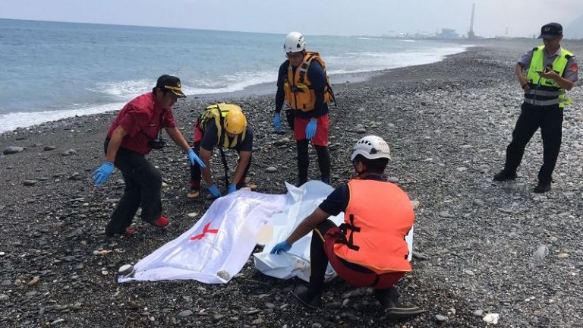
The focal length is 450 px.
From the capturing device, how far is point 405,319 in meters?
3.44

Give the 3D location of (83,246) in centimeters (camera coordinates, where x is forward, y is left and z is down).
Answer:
(486, 224, 88)

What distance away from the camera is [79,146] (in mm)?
8898

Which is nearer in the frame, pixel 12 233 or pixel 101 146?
pixel 12 233

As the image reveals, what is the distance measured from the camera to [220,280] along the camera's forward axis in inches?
159

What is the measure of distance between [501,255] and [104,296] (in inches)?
146

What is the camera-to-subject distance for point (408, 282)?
3.96 metres

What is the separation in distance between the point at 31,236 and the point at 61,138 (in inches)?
211

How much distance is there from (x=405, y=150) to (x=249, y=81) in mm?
16651

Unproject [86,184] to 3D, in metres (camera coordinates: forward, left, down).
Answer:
(6.59, 2.98, 0.30)

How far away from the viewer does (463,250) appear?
14.8 ft

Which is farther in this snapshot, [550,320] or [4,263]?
[4,263]

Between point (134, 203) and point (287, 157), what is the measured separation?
9.98ft

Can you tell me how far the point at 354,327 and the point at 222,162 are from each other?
452 cm

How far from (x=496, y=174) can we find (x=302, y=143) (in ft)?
9.12

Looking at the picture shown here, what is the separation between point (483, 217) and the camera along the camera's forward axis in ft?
17.0

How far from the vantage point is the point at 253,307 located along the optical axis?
3729mm

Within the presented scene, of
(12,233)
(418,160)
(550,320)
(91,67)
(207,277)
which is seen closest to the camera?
(550,320)

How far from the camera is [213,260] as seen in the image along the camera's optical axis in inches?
172

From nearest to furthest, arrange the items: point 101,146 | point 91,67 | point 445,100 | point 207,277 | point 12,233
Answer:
point 207,277 < point 12,233 < point 101,146 < point 445,100 < point 91,67

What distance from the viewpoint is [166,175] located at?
22.5 feet

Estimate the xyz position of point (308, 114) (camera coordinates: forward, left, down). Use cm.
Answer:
(588, -22, -65)

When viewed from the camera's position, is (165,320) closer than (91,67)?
Yes
